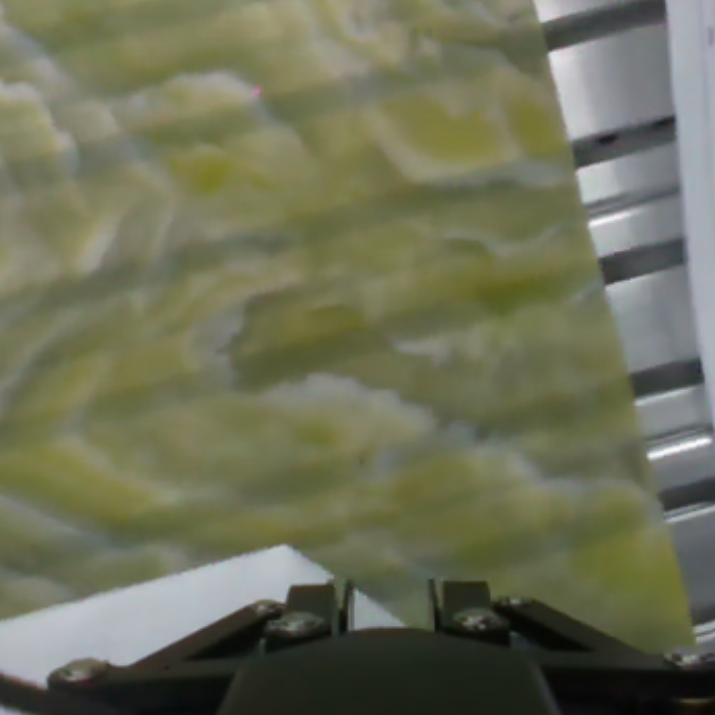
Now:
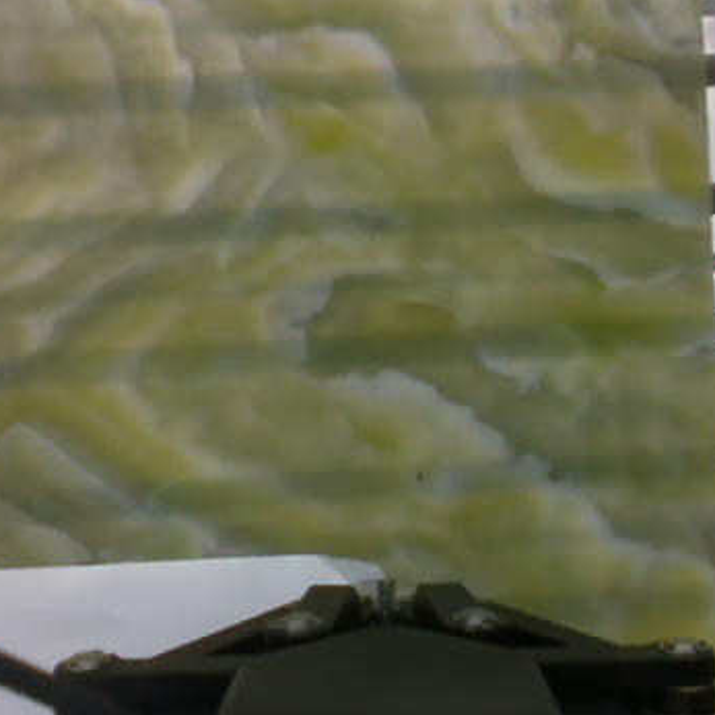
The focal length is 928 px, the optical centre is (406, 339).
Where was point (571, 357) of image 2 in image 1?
[475, 325]
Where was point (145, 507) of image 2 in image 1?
[119, 543]
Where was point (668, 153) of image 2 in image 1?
[524, 122]
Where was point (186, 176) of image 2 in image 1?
[89, 237]
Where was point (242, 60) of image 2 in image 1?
[117, 122]
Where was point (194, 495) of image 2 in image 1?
[161, 523]
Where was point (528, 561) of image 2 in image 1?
[474, 516]
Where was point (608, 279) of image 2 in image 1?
[495, 248]
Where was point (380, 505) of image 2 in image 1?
[330, 496]
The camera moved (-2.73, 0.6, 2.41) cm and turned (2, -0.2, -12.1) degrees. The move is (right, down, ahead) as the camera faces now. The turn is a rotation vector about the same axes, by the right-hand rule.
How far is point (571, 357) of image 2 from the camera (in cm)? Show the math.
In image 1: (475, 325)
Lens distortion: small
With the camera's turn undone = (475, 325) rotated by (-2, 0.2, 12.1) degrees = (476, 372)
Disparity in x = 476 - 571 = -95 px
Pixels from centre = 476 - 406 = 70 px
Depth = (focal length * move right - pixels from centre * move ahead) / disparity = (928 * (-2.73) - 70 * 2.41) / (-95) = (-2533.44 - 168.7) / (-95) = -2702.14 / (-95) = 28.4 cm
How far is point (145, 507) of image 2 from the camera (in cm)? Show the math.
In image 1: (119, 543)
Lens distortion: small
With the camera's turn undone = (119, 543) rotated by (-2, 0.2, 12.1) degrees = (80, 512)
Disparity in x = 80 - 145 = -65 px
Pixels from centre = 80 - 406 = -326 px
Depth = (focal length * move right - pixels from centre * move ahead) / disparity = (928 * (-2.73) - (-326) * 2.41) / (-65) = (-2533.44 - (-785.66)) / (-65) = -1747.78 / (-65) = 26.9 cm
